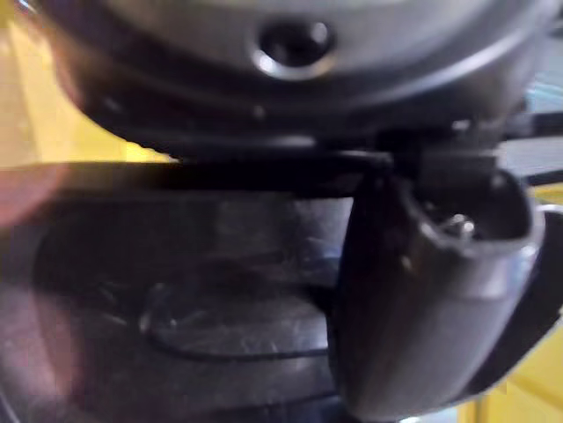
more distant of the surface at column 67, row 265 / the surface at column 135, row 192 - the surface at column 67, row 265
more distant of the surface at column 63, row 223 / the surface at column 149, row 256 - the surface at column 149, row 256
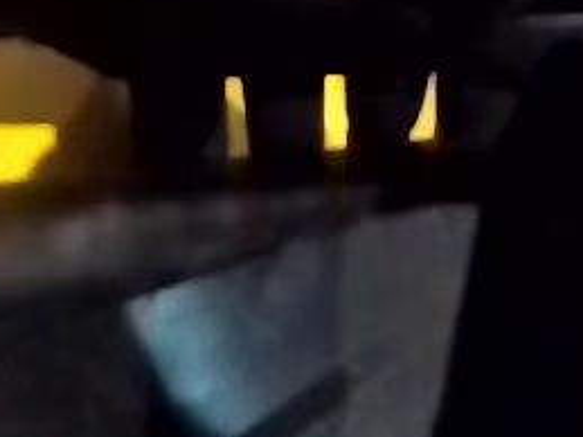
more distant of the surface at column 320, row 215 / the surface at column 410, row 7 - the surface at column 320, row 215
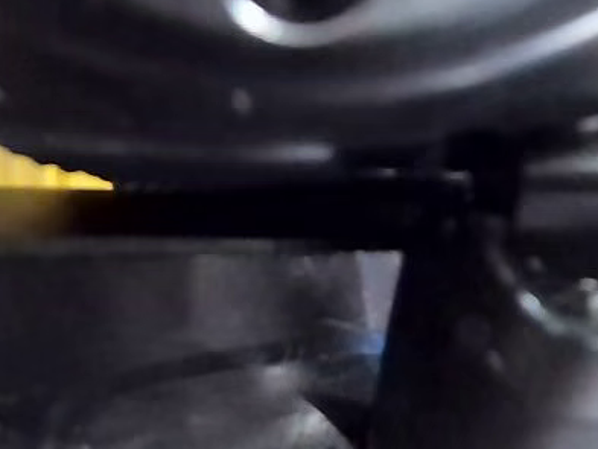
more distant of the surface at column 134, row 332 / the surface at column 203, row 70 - the surface at column 134, row 332
